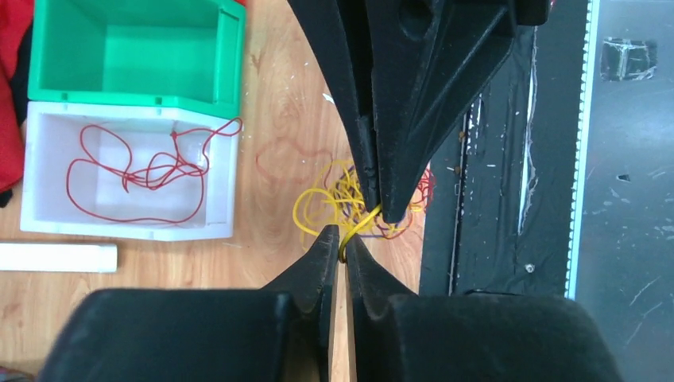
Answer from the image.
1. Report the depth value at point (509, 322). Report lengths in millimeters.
roughly 33 mm
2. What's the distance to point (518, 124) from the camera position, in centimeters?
roughly 37.3 cm
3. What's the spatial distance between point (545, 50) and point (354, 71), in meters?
roughly 0.372 m
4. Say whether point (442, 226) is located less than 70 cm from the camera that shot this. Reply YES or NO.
YES
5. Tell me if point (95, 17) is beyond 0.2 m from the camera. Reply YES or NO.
YES
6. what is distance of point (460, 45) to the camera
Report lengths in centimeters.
roughly 9.7 cm
